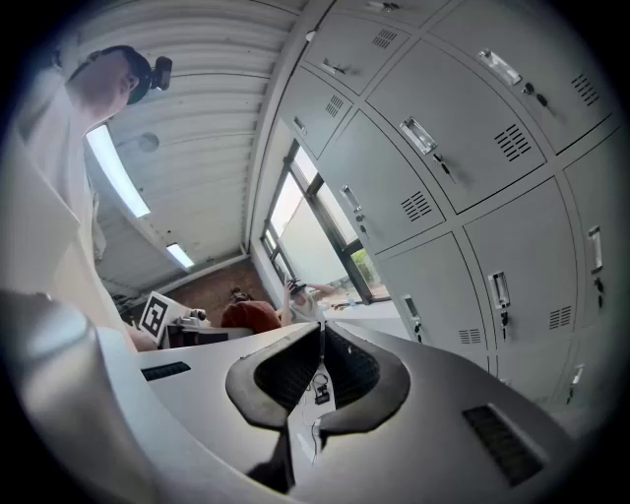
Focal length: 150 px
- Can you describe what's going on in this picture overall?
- This is a fisheye view from a gripper in a room with a pale ribbed ceiling and windows. A wall of grey metal compartments fills the right side, and someone in a white top stands close by on the left. More people can be seen in the background.
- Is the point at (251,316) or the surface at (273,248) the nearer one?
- the point at (251,316)
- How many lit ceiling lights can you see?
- There are two lit ceiling lights.
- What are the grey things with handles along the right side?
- Metal lockers
